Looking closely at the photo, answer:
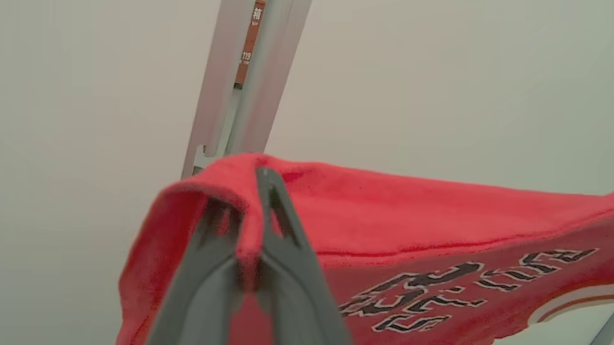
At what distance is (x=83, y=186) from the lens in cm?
38.5

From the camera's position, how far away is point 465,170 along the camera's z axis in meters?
0.60

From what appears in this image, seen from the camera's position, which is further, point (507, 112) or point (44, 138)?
point (507, 112)

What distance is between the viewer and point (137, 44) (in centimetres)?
35.0

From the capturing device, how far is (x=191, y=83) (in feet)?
1.27

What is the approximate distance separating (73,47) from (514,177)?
568mm

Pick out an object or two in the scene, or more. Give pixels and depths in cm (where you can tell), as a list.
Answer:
- grey metal post (272, 10): 39.3 cm
- shirt (453, 246)

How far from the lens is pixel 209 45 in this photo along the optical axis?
380 millimetres

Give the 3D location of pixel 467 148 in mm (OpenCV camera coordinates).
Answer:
(194, -30, 579)

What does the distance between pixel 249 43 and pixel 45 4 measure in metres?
0.17

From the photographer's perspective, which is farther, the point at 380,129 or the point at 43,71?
the point at 380,129

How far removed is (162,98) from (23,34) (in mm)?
121

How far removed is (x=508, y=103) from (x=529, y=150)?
0.306ft

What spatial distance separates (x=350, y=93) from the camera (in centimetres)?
46.8

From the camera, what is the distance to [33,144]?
34.7 cm

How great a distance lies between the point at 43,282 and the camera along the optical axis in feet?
1.34

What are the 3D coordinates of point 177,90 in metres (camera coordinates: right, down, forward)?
(-0.115, -0.074, 0.385)

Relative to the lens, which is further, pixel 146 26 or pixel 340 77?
pixel 340 77
